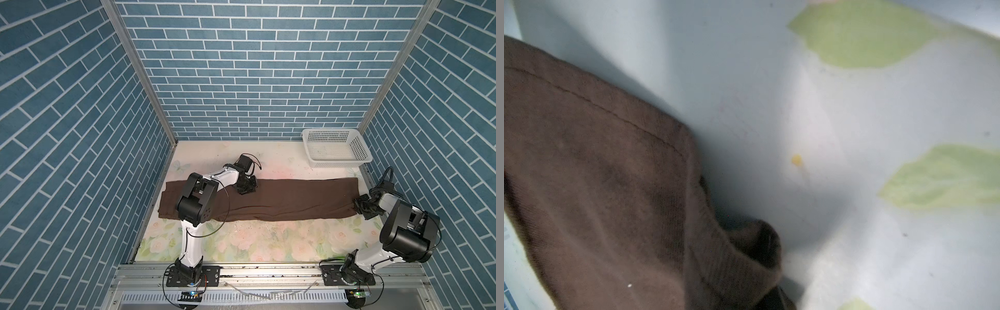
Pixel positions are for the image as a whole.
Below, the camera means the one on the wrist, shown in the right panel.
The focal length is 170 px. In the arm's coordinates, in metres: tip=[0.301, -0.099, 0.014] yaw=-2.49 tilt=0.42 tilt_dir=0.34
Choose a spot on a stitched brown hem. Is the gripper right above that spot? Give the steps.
Stitched brown hem: pixel (620, 104)
Going straight down, the gripper lands at: (755, 253)
Error right in the image ≈ -0.070 m
Error up in the image ≈ 0.075 m
Image right, in the arm's axes = (cos(yaw), sin(yaw)) = (cos(-2.49), sin(-2.49)) = (-0.795, -0.606)
Image up, in the arm's axes = (-sin(yaw), cos(yaw)) = (0.606, -0.795)
Move = error right · image right + error up · image up = -0.070 · (-0.795, -0.606) + 0.075 · (0.606, -0.795) = (0.101, -0.017) m
Target = tip + move = (0.301, -0.099) + (0.101, -0.017) = (0.402, -0.116) m
Length of the move = √(0.101² + (-0.017)²) = 0.102 m
Lined up (within 0.02 m)? 0.102 ≥ 0.02, so no
